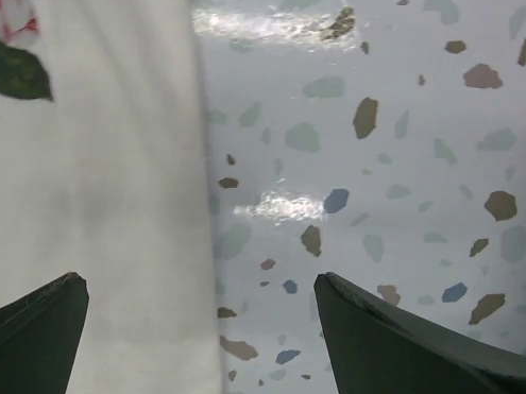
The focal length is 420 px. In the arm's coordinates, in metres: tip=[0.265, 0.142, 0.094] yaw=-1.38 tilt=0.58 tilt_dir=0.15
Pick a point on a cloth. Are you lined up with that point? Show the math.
Cloth: at (28, 104)
Spot straight below the gripper: (196, 220)
Offset right in the image ≈ -0.083 m
Offset up in the image ≈ 0.061 m
Image right, in the arm's axes = (cos(yaw), sin(yaw)) = (cos(-1.38), sin(-1.38)) = (0.190, -0.982)
Image up, in the arm's axes = (-sin(yaw), cos(yaw)) = (0.982, 0.190)
Move = offset right * image right + offset up * image up = -0.083 * (0.190, -0.982) + 0.061 * (0.982, 0.190) = (0.044, 0.093) m
Goal = tip + move = (0.265, 0.142) + (0.044, 0.093) = (0.309, 0.235) m
Distance to move = sqrt(0.044^2 + 0.093^2) = 0.103 m
Lined up (within 0.02 m)? 0.103 >= 0.02, so no
